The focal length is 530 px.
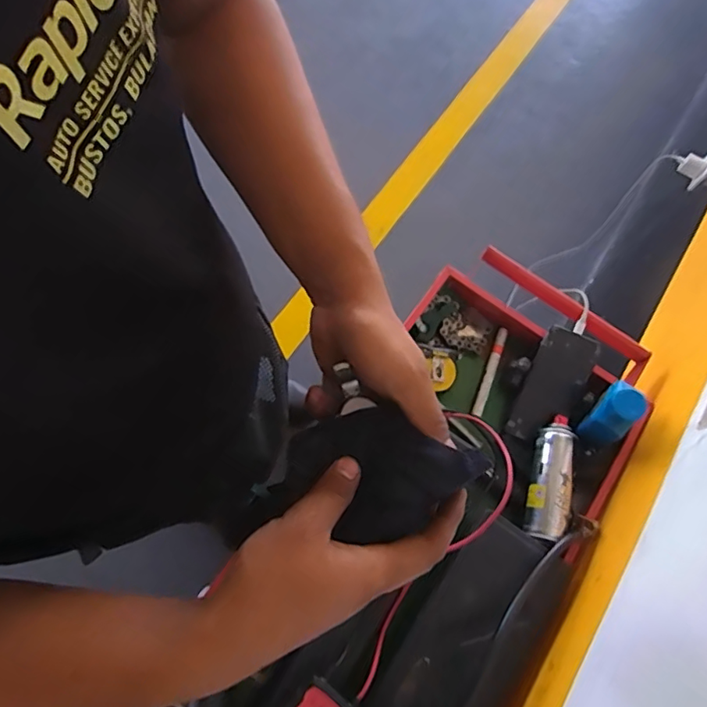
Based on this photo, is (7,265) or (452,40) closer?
(7,265)

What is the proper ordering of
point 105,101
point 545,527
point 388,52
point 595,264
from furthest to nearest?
point 388,52, point 595,264, point 545,527, point 105,101

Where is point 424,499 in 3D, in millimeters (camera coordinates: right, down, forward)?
(45, 91, 331)

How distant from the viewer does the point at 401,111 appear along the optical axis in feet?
6.305

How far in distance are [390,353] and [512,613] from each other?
41.4cm

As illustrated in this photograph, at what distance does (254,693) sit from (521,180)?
1653mm

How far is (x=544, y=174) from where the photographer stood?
5.745ft

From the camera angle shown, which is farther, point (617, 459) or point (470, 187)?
point (470, 187)

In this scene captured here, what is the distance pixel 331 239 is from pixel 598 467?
0.533 meters

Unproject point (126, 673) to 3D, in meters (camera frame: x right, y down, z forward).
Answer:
(-0.112, 0.158, 0.260)

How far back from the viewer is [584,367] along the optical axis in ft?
2.442

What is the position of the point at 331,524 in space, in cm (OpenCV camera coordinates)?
(-1.3, 9.9, 30.6)

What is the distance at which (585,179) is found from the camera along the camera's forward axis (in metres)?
1.729

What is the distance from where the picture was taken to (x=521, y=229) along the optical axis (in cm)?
176.3

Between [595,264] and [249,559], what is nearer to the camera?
[249,559]

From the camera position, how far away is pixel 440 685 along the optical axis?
0.569 meters

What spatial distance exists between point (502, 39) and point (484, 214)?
0.666 metres

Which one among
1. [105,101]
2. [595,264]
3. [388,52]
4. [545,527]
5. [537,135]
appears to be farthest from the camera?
[388,52]

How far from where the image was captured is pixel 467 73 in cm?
190.6

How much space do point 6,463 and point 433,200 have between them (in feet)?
5.640

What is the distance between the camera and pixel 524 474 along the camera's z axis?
2.340 ft

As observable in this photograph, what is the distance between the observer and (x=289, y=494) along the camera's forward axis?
1.077ft

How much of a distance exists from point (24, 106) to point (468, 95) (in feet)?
6.426
